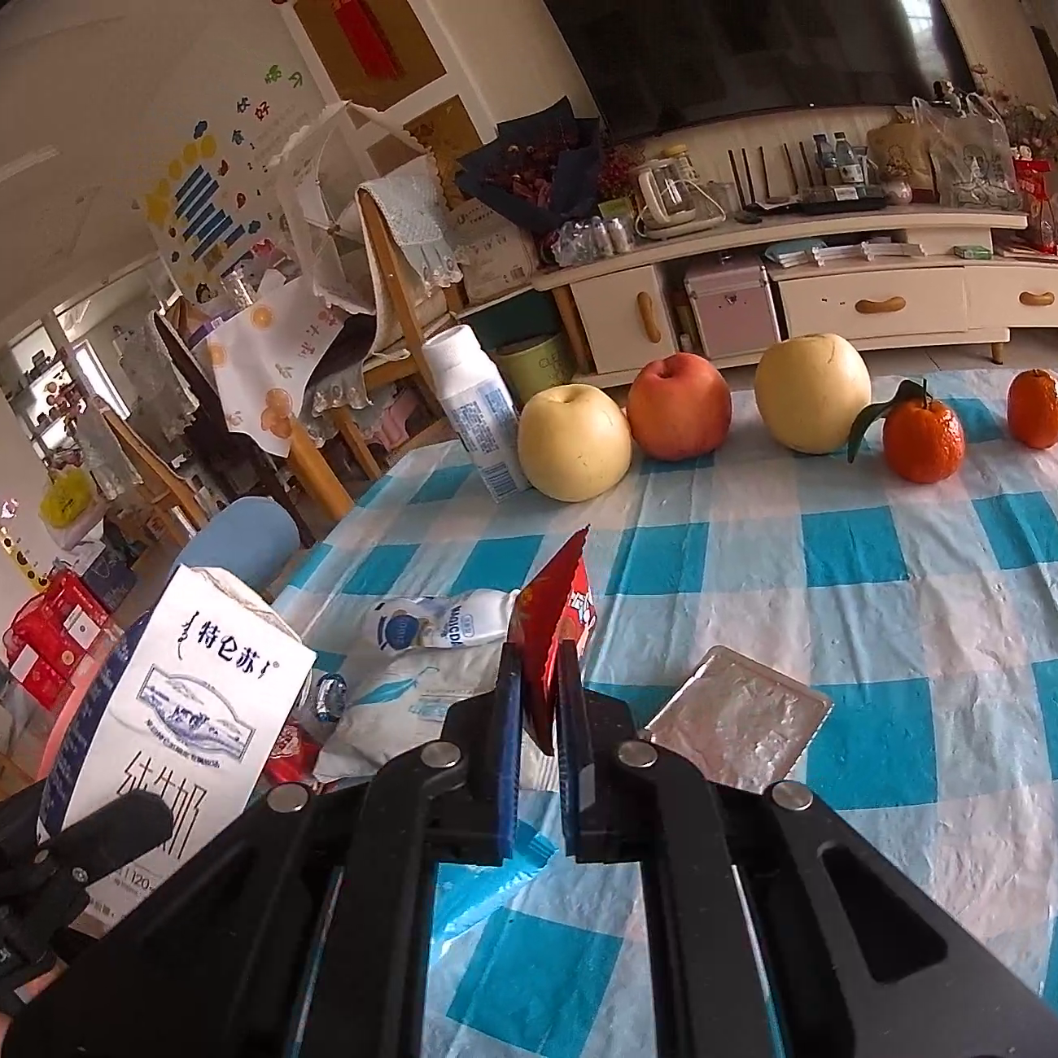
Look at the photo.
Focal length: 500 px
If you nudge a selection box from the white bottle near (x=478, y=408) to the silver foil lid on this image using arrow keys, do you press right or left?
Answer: right
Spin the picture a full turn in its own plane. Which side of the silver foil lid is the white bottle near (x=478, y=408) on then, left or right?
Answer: left
